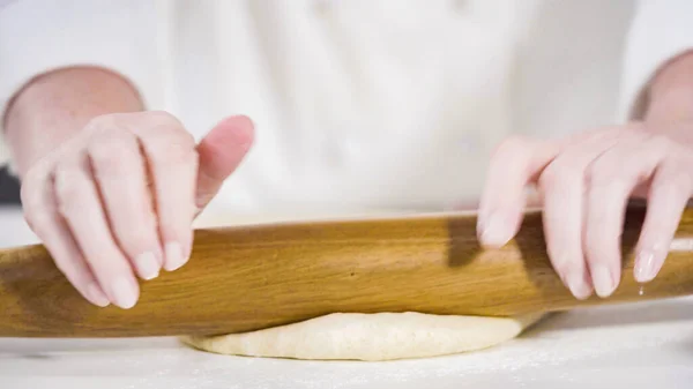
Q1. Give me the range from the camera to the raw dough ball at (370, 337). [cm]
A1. It's roughly 46.9 centimeters from the lens.

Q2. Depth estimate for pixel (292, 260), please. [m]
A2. 0.469 meters from the camera.

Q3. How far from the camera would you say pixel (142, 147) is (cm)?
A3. About 45.6 centimeters from the camera.

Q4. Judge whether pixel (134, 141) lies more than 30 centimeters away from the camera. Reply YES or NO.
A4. YES

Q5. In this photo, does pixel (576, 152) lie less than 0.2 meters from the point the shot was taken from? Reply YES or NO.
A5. NO

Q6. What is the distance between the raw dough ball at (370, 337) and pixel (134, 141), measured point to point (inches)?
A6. 5.4 inches

